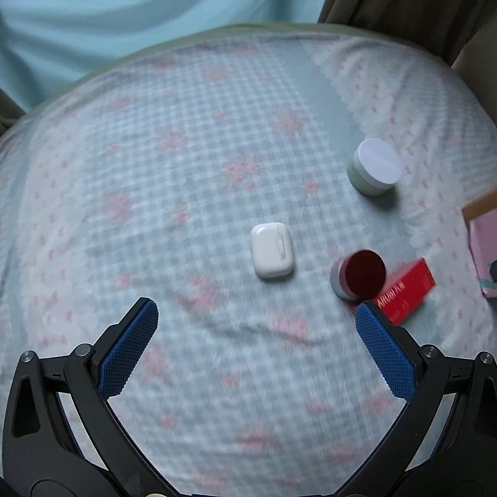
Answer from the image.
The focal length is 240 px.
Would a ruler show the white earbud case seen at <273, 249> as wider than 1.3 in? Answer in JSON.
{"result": true}

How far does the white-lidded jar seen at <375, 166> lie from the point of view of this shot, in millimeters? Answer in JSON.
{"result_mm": 257}

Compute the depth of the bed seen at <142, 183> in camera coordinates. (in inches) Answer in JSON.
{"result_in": 11}

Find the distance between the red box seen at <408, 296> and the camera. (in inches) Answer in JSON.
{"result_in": 9}

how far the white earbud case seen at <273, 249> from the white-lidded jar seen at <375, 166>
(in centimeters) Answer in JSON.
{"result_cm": 16}

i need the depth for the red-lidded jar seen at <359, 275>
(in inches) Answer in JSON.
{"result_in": 9}

